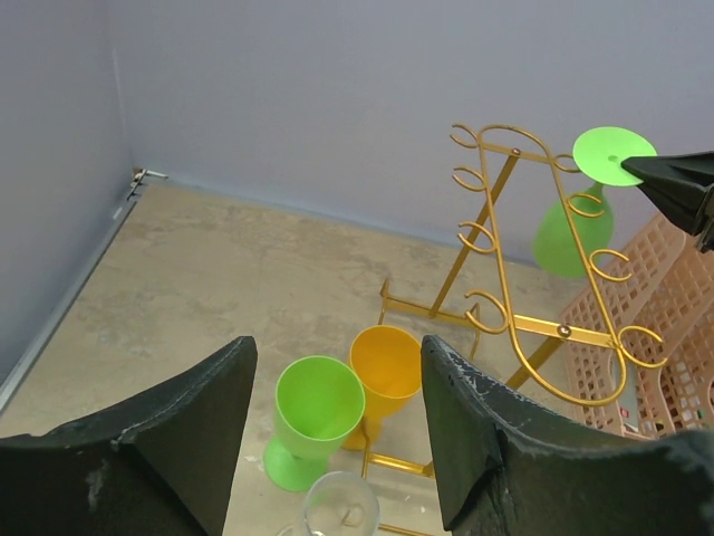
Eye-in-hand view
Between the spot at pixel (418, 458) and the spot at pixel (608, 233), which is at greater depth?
The spot at pixel (418, 458) lies farther out.

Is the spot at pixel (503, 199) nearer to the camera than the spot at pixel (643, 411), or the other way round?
Looks like the spot at pixel (643, 411).

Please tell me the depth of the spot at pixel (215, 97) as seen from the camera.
It's roughly 68.4 centimeters from the lens.

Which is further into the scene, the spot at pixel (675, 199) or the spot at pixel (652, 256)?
The spot at pixel (652, 256), I'd say.

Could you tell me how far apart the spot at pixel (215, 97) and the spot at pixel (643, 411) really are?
Somewhere around 80.7 centimeters.

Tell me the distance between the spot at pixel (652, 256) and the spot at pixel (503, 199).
Straight line: 27.4 centimeters.

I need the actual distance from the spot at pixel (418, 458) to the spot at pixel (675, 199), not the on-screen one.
Around 40.4 centimeters, point to point.

